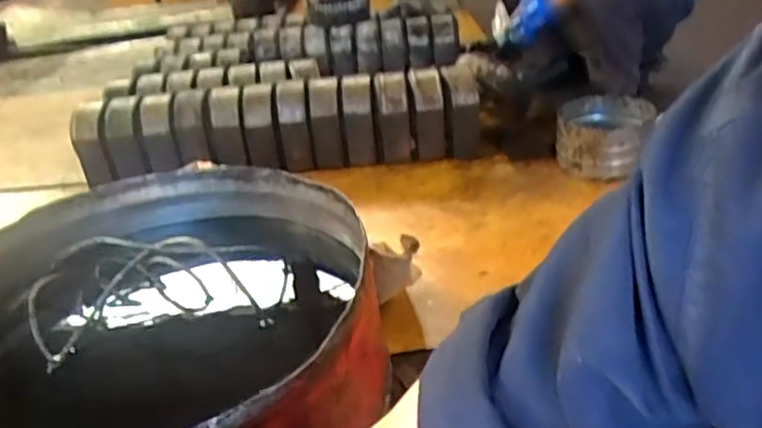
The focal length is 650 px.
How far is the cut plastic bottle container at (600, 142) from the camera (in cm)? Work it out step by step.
Opposite edges: (556, 117), (657, 117)
Actual span ≈ 25.5 cm
Span in pixels = 657 − 556 = 101 px
Distance from the camera = focal length × actual span / span in pixels = 650 × 25.5 / 101 = 164.1 cm
